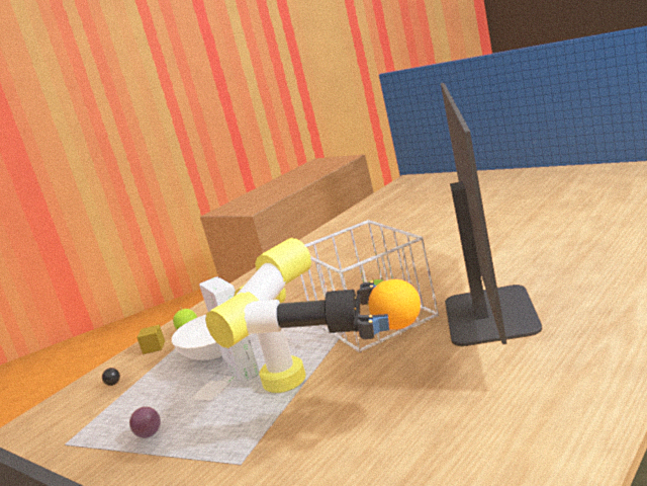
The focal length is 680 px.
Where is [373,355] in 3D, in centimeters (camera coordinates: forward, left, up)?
(134.6, -9.8, -22.2)

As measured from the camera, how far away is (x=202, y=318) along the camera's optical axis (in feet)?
5.225

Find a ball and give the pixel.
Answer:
(145, 422)

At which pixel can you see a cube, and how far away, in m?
(151, 339), 1.600 m

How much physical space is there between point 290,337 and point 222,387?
0.209 m

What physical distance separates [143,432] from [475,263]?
0.696 metres

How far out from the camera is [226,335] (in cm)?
105.8

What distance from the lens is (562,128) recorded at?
2.182 meters

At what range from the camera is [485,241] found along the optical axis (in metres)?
1.041

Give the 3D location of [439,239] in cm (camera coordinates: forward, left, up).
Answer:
(186.8, -31.4, 0.9)

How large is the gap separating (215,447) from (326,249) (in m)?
0.927

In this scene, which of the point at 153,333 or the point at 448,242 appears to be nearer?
the point at 153,333

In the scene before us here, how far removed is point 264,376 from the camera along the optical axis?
50.96 inches

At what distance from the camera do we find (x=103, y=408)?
140.4 centimetres

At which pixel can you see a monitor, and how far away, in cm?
(513, 297), 142.0 cm

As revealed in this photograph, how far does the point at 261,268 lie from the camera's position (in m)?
1.146

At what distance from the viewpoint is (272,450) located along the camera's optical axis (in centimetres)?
112.7

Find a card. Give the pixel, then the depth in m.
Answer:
[213, 388], 1.368 m

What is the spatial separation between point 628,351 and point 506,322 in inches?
9.14

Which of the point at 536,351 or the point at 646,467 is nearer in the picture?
the point at 536,351

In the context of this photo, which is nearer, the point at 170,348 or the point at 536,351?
the point at 536,351
